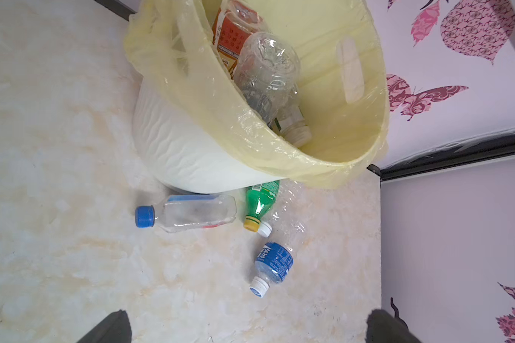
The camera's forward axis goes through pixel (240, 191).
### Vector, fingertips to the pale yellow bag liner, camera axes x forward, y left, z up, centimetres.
(24.8, -8.5, 28.1)

